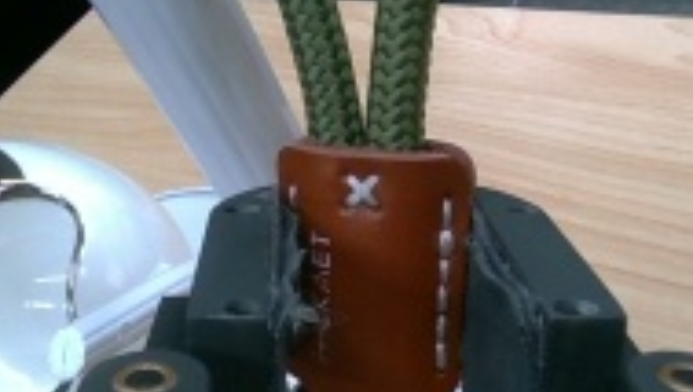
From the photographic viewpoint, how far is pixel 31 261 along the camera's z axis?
0.293 m

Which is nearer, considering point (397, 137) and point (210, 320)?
point (210, 320)

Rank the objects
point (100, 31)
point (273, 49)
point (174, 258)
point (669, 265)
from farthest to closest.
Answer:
1. point (100, 31)
2. point (273, 49)
3. point (669, 265)
4. point (174, 258)

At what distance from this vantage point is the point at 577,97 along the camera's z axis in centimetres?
34.4

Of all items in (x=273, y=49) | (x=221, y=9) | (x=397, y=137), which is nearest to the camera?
(x=397, y=137)

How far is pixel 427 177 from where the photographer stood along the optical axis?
9.2cm

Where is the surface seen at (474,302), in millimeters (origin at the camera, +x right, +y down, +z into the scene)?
(14, 12, 91)

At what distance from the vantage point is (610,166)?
312 millimetres

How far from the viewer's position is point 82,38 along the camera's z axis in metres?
0.549

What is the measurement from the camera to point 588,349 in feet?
0.246

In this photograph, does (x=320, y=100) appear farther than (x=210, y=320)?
Yes

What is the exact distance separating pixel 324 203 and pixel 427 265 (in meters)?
0.014

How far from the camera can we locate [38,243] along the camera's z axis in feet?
0.944

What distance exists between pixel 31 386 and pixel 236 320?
0.881ft

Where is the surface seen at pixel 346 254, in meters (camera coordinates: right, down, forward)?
(0.000, 0.007, 0.093)

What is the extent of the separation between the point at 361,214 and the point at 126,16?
0.165ft

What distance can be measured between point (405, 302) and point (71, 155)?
0.189 meters

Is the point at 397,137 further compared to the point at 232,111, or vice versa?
the point at 232,111

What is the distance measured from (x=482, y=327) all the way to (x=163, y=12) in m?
0.065

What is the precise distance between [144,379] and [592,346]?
41 millimetres

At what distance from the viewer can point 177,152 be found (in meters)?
0.418

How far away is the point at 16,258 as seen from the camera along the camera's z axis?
0.960 feet

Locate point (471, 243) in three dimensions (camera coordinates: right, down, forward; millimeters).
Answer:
(14, 6, 94)
